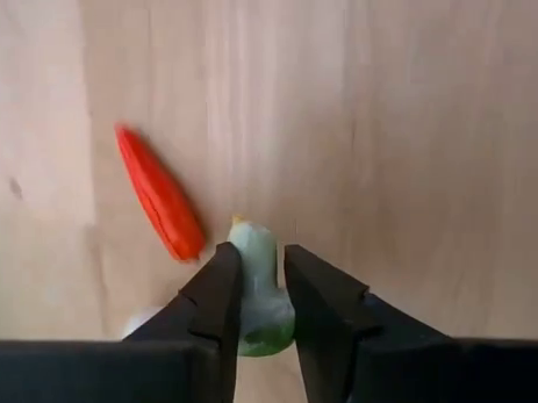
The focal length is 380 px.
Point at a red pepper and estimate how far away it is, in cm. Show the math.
Location: (160, 195)
Edges: (121, 125), (195, 258)
Apparent size = sqrt((195 - 121)**2 + (258 - 125)**2) = 152 px
Real size ~ 5.6 cm
Depth = focal length * real size / apparent size = 380 * 5.6 / 152 = 14.0 cm
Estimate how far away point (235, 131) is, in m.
0.134
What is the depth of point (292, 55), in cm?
12.6
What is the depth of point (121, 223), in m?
0.149
